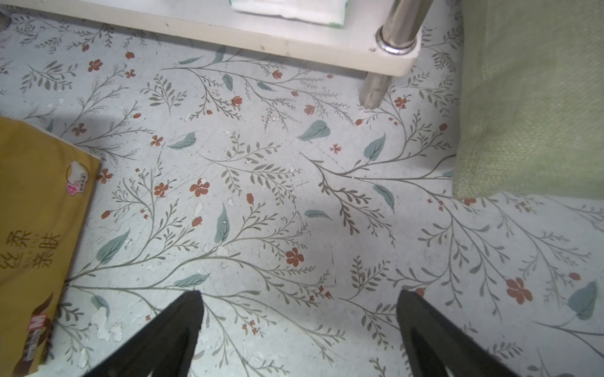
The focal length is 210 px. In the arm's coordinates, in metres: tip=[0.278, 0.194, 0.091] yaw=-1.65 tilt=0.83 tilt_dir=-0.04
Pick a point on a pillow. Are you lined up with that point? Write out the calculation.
Pillow: pixel (531, 145)
Going straight down, the gripper lands at: (304, 291)
Error right in the image ≈ 0.124 m
Error up in the image ≈ 0.074 m
Image right, in the arm's axes = (cos(yaw), sin(yaw)) = (cos(-1.65), sin(-1.65)) = (-0.079, -0.997)
Image up, in the arm's axes = (-sin(yaw), cos(yaw)) = (0.997, -0.079)
Move = error right · image right + error up · image up = 0.124 · (-0.079, -0.997) + 0.074 · (0.997, -0.079) = (0.064, -0.129) m
Target = tip + move = (0.278, 0.194) + (0.064, -0.129) = (0.342, 0.065) m
Distance to move = √(0.064² + (-0.129)²) = 0.144 m
Lined up (within 0.02 m)? 0.144 ≥ 0.02, so no
